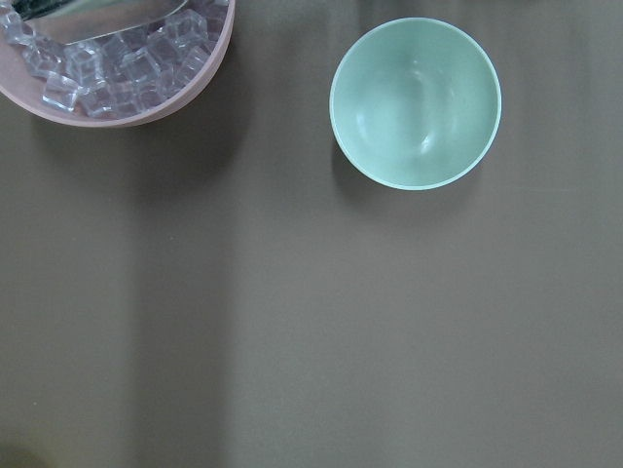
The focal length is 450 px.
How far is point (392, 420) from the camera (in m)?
0.42
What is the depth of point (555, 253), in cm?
41.4
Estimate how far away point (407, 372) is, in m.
0.42
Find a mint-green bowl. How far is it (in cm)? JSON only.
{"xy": [416, 102], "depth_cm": 40.3}
